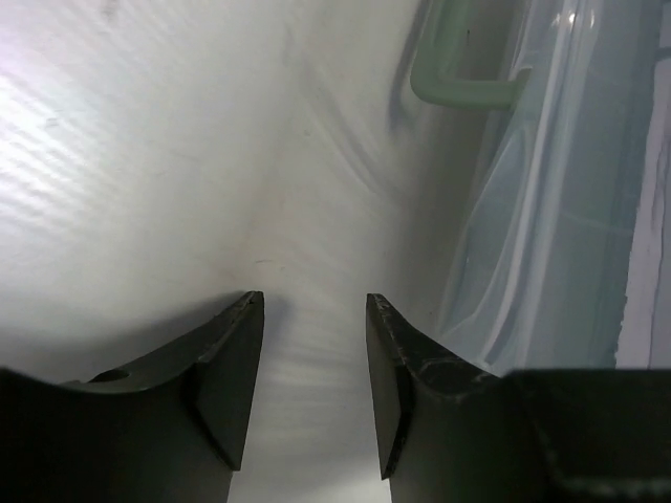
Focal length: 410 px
Question: How far off is the spot at pixel (x=496, y=488) from the white table at (x=158, y=157)? Roughly is fine.
Answer: 110 millimetres

Question: How far off is the spot at pixel (x=258, y=471) from the spot at pixel (x=337, y=41)? Roughly is fine.
Answer: 180 millimetres

Question: How far off is the spot at pixel (x=291, y=45) from the spot at pixel (x=370, y=324)? Roughly is fine.
Answer: 105 millimetres

Question: How far off is the spot at pixel (x=174, y=176) from the spot at pixel (x=88, y=319)? Roughly is fine.
Answer: 45 millimetres

Question: Say the depth of the white table at (x=158, y=157). Roughly is fine.
Answer: 115 millimetres

Question: How far from the camera would you say the spot at pixel (x=337, y=41) is? Roughly is fine.
Answer: 172 millimetres

